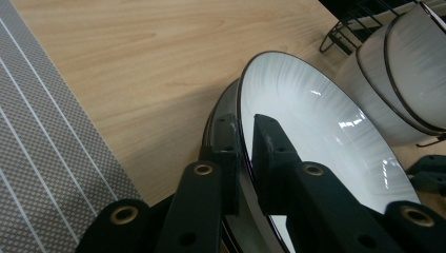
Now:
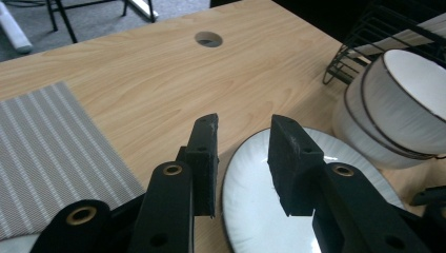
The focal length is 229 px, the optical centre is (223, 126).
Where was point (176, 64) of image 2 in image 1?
out of view
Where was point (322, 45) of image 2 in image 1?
[320, 15]
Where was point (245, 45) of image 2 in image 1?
out of view
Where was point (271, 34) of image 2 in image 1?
out of view
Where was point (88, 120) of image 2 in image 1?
[10, 11]
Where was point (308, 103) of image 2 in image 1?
hidden
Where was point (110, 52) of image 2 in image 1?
out of view
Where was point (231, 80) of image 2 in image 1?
[223, 20]
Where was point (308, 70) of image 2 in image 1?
[305, 34]
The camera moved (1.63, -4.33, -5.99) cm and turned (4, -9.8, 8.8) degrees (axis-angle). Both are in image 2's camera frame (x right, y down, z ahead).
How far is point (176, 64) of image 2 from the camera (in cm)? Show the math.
In image 1: out of view, so can't triangulate
Estimated depth ≈ 34.6 cm
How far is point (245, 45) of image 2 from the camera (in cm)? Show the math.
In image 1: out of view, so can't triangulate
Estimated depth ≈ 41.1 cm
